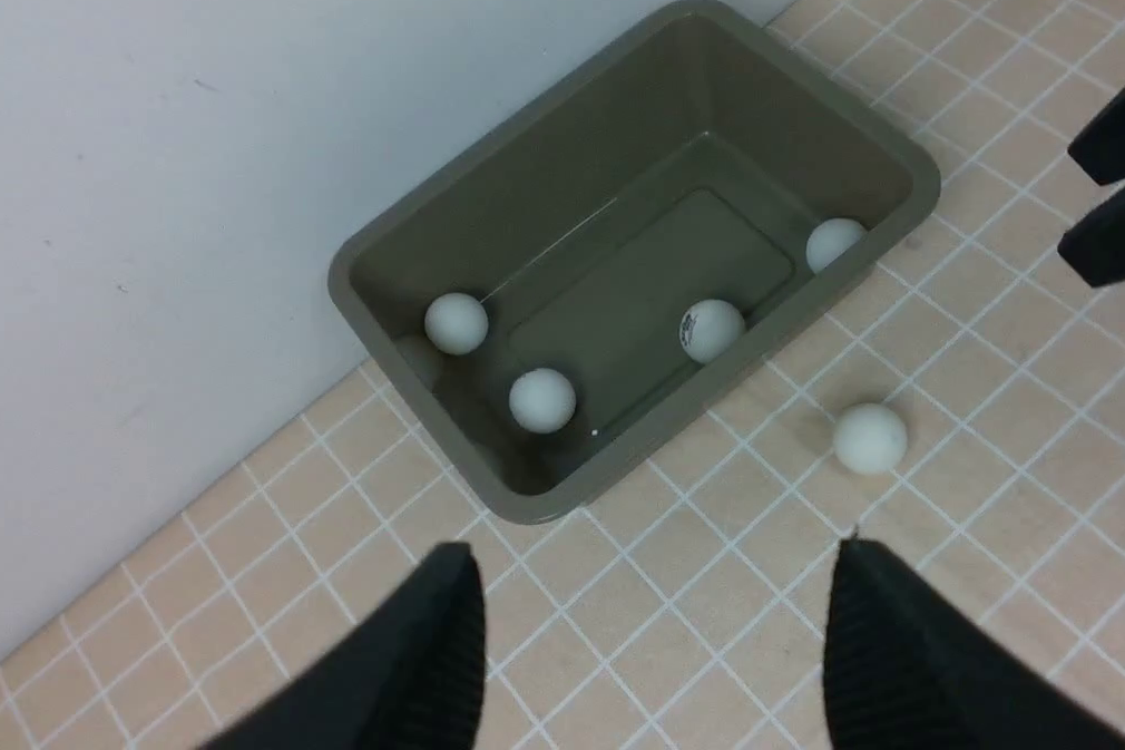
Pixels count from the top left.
**Question:** Quick check: width of the ball at (868, 441) (cm)? Round it. Format: JSON
**Answer:** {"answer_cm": 4}

